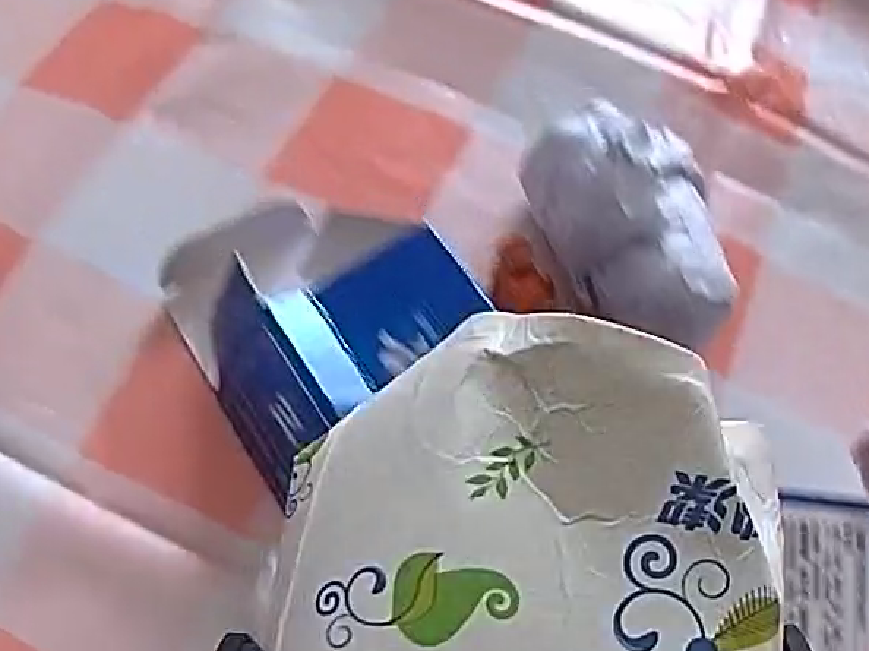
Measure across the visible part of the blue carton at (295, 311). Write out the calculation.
True span ≈ 7.0 cm
Edge pixels: (214, 388), (391, 222)
Span in the image = √((391 − 214)² + (388 − 222)²) = 243 px
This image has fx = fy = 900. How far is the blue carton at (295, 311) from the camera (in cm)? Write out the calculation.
Depth = focal length × true span / span in the image = 900 × 7.0 / 243 = 25.9 cm
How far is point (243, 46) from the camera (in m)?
0.31
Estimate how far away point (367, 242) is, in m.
0.25
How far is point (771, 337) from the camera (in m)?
0.30
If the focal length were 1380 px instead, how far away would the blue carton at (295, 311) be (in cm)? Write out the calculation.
Depth = focal length × true span / span in the image = 1380 × 7.0 / 243 = 39.8 cm
